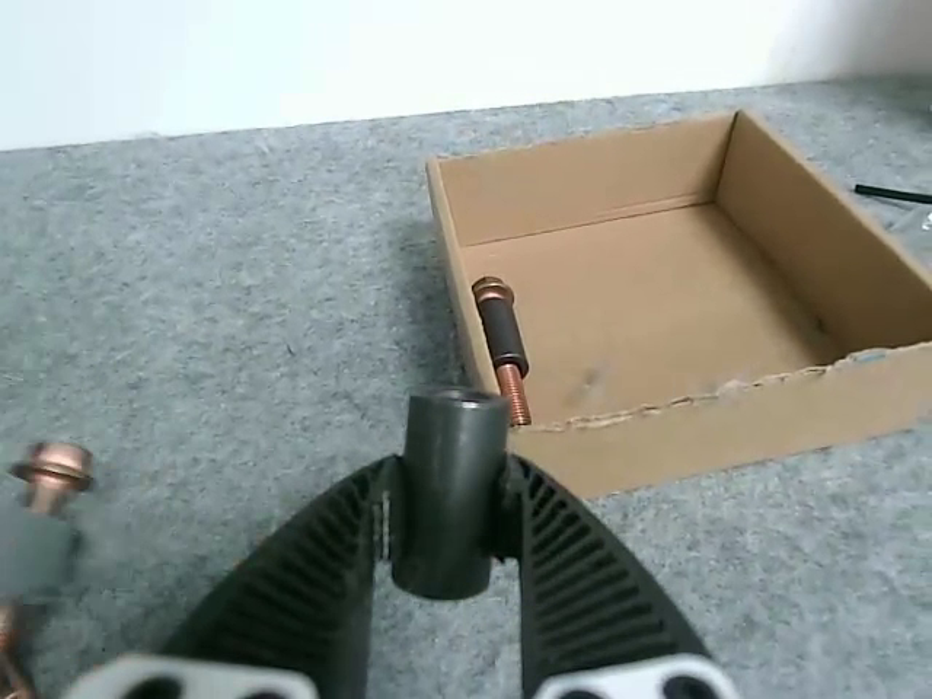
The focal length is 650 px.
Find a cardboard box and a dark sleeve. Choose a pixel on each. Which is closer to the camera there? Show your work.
Cardboard box: at (699, 415), depth ~ 20.0 cm
Dark sleeve: at (444, 428), depth ~ 10.9 cm
Depths: 10.9 < 20.0
Answer: dark sleeve
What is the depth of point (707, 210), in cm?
33.4
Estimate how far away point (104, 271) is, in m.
0.33
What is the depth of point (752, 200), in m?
0.31
